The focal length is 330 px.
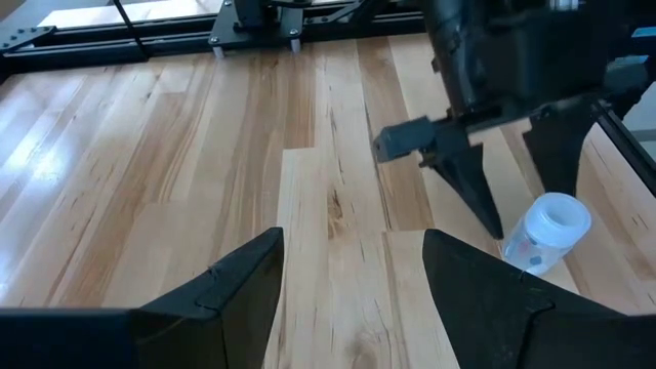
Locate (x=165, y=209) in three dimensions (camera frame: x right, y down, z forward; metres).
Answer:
(-0.157, 0.021, 0.315)

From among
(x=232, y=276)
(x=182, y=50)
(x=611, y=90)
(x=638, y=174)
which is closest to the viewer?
(x=232, y=276)

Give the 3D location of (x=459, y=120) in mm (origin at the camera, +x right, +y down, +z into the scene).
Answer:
(83, -43, 213)

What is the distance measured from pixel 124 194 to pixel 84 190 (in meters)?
0.047

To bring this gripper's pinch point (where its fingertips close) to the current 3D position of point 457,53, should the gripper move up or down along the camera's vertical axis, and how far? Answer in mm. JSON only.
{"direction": "up", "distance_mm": 102}

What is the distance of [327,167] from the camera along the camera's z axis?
0.330m

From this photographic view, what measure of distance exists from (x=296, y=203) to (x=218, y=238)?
2.95 inches

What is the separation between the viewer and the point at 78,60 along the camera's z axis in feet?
1.577

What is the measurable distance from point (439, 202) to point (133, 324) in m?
0.284

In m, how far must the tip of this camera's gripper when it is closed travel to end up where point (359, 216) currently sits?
0.183

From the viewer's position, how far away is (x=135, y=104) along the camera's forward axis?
421 mm

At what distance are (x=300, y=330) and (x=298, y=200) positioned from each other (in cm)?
11.5

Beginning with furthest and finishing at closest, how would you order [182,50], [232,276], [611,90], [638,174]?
[182,50] > [638,174] > [611,90] > [232,276]

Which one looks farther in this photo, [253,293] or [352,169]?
[352,169]

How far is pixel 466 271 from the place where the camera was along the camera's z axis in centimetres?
8.0

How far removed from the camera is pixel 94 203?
0.326 metres

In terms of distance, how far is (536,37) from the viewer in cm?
17.7

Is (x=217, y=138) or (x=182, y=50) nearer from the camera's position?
(x=217, y=138)

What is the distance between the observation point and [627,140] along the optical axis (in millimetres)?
315

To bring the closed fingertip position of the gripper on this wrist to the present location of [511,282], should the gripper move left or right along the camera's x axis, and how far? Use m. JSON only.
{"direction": "right", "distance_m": 0.028}

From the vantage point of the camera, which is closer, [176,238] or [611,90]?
[611,90]

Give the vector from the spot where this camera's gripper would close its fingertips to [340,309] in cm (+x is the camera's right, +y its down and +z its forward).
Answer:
(-0.2, 7.1, 13.5)

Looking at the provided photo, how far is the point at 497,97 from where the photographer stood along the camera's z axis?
0.201 meters

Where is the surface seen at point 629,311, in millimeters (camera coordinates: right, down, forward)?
(207, 86, 227)

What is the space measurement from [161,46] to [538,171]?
19.67 inches

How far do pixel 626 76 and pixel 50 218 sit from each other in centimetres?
47.2

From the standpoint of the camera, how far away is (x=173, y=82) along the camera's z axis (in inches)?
17.44
